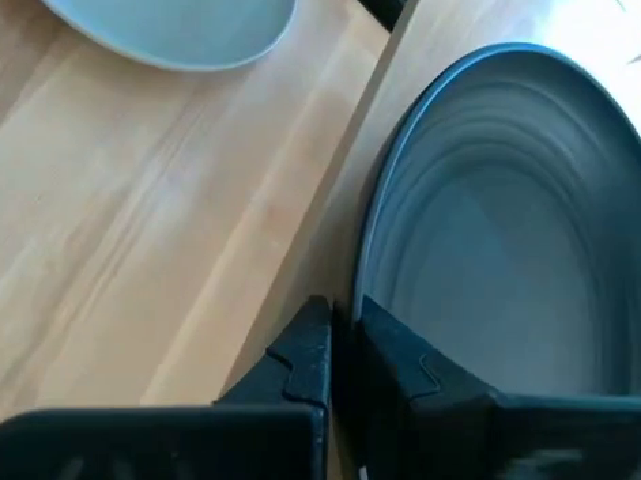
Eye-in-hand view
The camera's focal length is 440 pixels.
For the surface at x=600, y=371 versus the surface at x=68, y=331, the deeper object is the surface at x=68, y=331.
